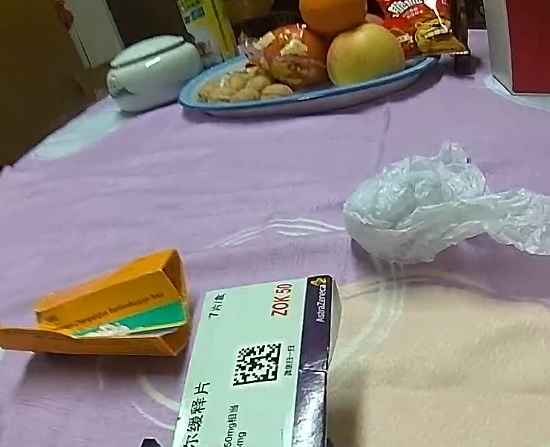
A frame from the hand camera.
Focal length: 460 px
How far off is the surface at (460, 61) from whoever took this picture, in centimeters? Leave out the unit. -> 48.5
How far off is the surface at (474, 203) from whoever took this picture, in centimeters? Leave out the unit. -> 18.7
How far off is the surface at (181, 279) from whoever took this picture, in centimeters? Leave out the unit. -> 22.5
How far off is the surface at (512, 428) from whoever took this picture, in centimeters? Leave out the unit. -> 13.6
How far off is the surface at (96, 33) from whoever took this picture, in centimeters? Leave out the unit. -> 238.7
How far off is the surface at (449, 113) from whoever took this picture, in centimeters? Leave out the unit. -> 38.1
